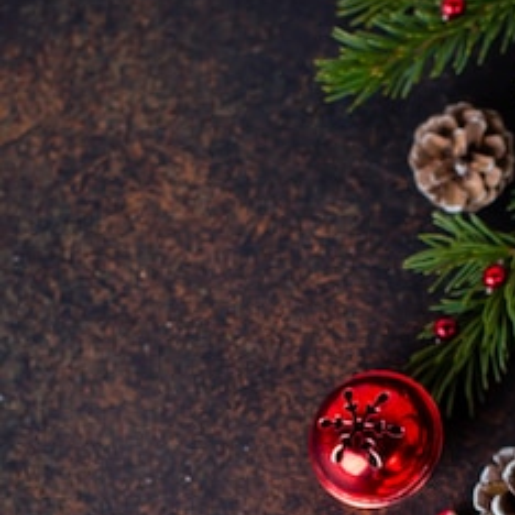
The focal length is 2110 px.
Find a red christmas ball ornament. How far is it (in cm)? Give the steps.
Pixel: (375, 439)
Endpoints: (333, 496), (419, 384)
Span in pixels = sqrt((419 - 333)^2 + (496 - 384)^2) = 141 px
Physical span: about 5.6 cm
Depth = focal length * physical span / span in pixels = 2110 * 5.6 / 141 = 83.8 cm
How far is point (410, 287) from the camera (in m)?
0.89
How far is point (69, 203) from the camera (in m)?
0.90
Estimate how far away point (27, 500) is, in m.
0.89
